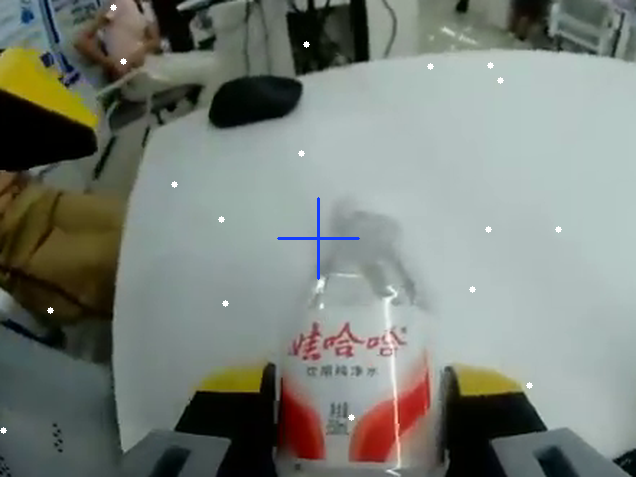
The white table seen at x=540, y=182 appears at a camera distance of 174 mm.
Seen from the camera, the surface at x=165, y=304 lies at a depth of 167 mm.
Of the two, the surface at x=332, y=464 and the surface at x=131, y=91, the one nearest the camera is the surface at x=332, y=464.
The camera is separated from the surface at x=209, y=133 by 281 mm.
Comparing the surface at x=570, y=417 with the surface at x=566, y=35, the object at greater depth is the surface at x=566, y=35.
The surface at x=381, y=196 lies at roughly 189 mm from the camera.
